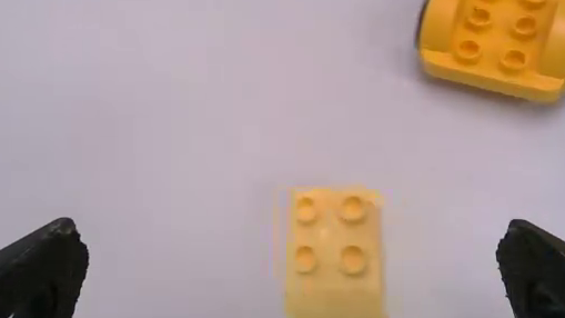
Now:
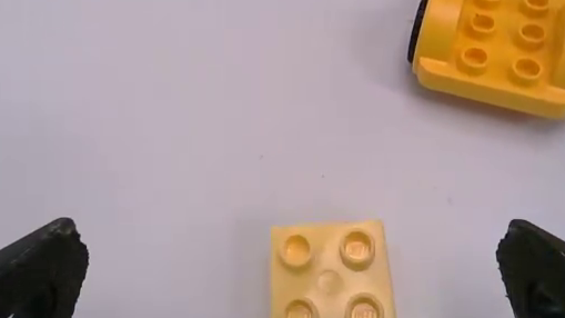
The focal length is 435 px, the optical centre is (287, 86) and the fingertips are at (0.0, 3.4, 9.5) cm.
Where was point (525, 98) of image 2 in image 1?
[513, 85]
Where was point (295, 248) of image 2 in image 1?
[305, 207]
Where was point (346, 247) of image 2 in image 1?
[344, 208]
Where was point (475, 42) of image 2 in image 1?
[472, 35]
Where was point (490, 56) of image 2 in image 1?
[482, 47]
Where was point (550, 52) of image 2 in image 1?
[540, 42]
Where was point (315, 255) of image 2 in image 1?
[319, 213]
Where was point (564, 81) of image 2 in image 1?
[548, 70]
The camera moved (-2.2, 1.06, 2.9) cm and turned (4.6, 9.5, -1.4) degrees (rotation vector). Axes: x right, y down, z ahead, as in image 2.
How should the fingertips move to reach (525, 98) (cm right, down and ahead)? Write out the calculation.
Same point in image 1: (513, 85)
Lens distortion: small
With the camera's turn undone = (513, 85) rotated by (-4.6, -9.5, 1.4) degrees = (428, 123)
Disparity in x = 428 - 525 = -97 px
Pixels from centre = 428 - 287 = 141 px
Depth = (focal length * move right - pixels from centre * move ahead) / disparity = (435 * (-2.2) - 141 * 2.9) / (-97) = (-957 - 408.9) / (-97) = -1365.9 / (-97) = 14.1 cm
Right of the camera = (x - centre x) * depth / focal length = (525 - 287) * 14.1 / 435 = 7.7 cm
Down from the camera = (y - centre y) * depth / focal length = (98 - 86) * 14.1 / 435 = 0.4 cm
Offset = (right, down, depth) - fingertips = (7.7, 0.4, 14.1) - (0.0, 3.4, 9.5) = (7.7, -3.0, 4.6) cm
Is that point where the fingertips would close? no
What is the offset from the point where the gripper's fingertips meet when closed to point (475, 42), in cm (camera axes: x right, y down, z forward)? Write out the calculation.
Same point in image 1: (472, 35)
Lens distortion: small
With the camera's turn undone = (472, 35) rotated by (-4.6, -9.5, 1.4) degrees = (392, 75)
Disparity in x = 392 - 475 = -83 px
Pixels from centre = 392 - 287 = 105 px
Depth = (focal length * move right - pixels from centre * move ahead) / disparity = (435 * (-2.2) - 105 * 2.9) / (-83) = (-957 - 304.5) / (-83) = -1261.5 / (-83) = 15.2 cm
Right of the camera = (x - centre x) * depth / focal length = (475 - 287) * 15.2 / 435 = 6.6 cm
Down from the camera = (y - centre y) * depth / focal length = (42 - 86) * 15.2 / 435 = -1.5 cm
Offset = (right, down, depth) - fingertips = (6.6, -1.5, 15.2) - (0.0, 3.4, 9.5) = (6.6, -4.9, 5.7) cm
Is that point where the fingertips would close? no
